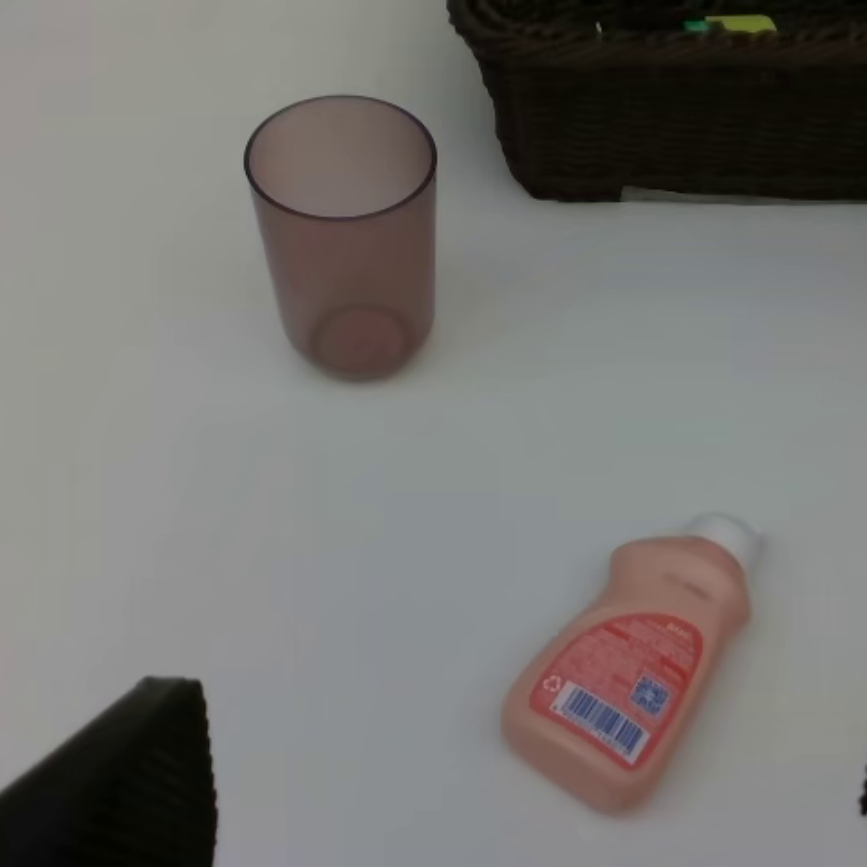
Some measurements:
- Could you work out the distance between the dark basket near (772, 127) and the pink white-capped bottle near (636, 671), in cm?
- Approximately 26.0cm.
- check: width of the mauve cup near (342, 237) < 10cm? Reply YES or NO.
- YES
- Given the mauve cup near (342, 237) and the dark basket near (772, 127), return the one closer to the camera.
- The mauve cup is in front.
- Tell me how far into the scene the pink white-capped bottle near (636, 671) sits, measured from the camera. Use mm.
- About 362mm from the camera.
